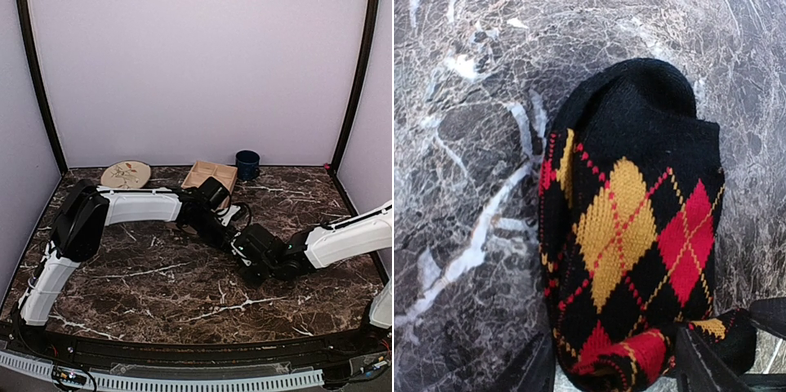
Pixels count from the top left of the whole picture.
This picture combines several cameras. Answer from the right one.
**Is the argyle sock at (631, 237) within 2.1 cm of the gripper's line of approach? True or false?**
false

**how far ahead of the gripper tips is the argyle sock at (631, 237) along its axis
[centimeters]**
2.5 cm

